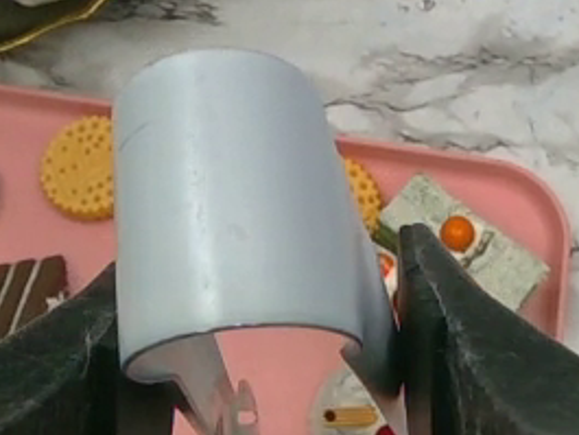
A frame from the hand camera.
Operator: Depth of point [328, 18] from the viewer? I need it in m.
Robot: 0.42
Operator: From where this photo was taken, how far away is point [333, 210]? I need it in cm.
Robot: 11
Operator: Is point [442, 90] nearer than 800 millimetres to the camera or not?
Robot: Yes.
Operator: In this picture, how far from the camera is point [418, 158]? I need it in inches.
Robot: 15
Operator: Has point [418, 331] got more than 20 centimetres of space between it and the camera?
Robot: No.
